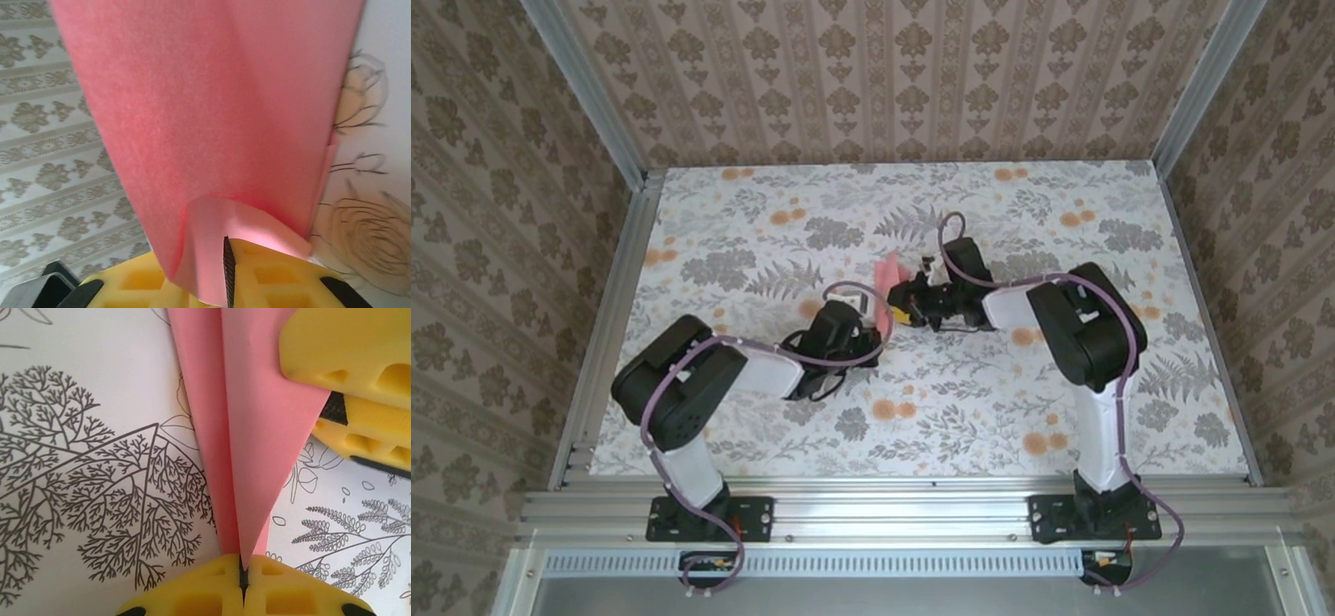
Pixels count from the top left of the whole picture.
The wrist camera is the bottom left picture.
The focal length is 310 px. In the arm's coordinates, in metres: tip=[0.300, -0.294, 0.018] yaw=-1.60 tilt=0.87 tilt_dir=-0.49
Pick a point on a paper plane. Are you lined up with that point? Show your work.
Paper plane: at (247, 423)
Spot straight below the gripper: (236, 569)
Offset right in the picture ≈ -0.006 m, ignoring height (the point only appears right of the landing spot because of the viewpoint)
Offset up in the picture ≈ 0.040 m
Picture right, in the arm's axes = (cos(yaw), sin(yaw)) = (cos(-1.60), sin(-1.60)) = (-0.029, -1.000)
Picture up, in the arm's axes = (-sin(yaw), cos(yaw)) = (1.000, -0.029)
Move = offset right × picture right + offset up × picture up = -0.006 × (-0.029, -1.000) + 0.040 × (1.000, -0.029) = (0.040, 0.005) m
Goal = tip + move = (0.300, -0.294) + (0.040, 0.005) = (0.340, -0.289) m
Length of the move = √(0.040² + 0.005²) = 0.040 m
Lined up (within 0.02 m)? 0.040 ≥ 0.02, so no
